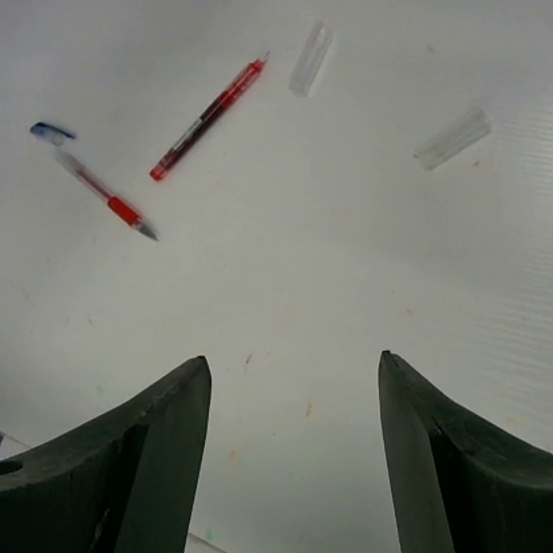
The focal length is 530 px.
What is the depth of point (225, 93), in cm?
36.2
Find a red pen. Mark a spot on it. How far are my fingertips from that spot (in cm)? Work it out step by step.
Where the fingertips would meet: pixel (293, 367), depth: about 14.9 cm
Red pen: pixel (245, 79), depth: about 35.8 cm
Ahead = object depth - fingertip depth = 35.8 - 14.9 = 20.9 cm
Right of the fingertips: about -4.0 cm
Down from the fingertips: about -16.7 cm
Straight-line distance = sqrt(ahead^2 + right^2 + down^2) = sqrt(20.9^2 + (-4.0)^2 + (-16.7)^2) = 27.0 cm
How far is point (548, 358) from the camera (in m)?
0.280
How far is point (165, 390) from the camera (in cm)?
11.3
